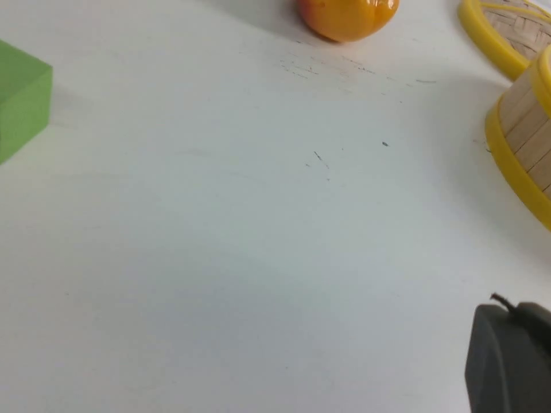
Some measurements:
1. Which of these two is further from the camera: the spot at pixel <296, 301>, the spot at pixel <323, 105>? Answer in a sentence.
That would be the spot at pixel <323, 105>.
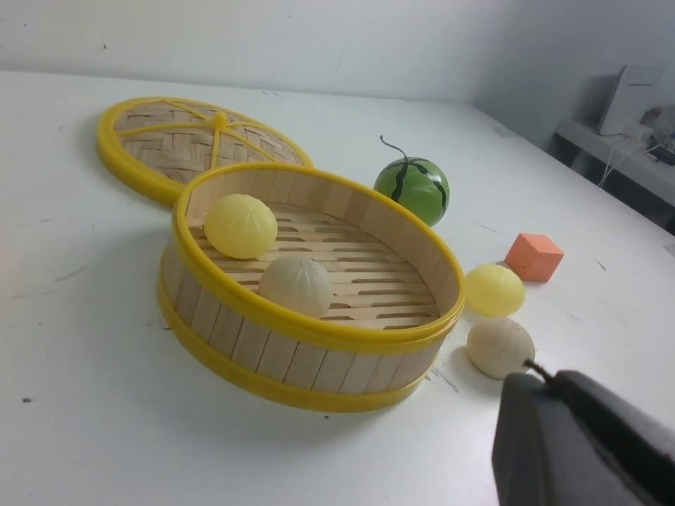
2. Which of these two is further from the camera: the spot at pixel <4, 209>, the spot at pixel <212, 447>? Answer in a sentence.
That would be the spot at pixel <4, 209>.
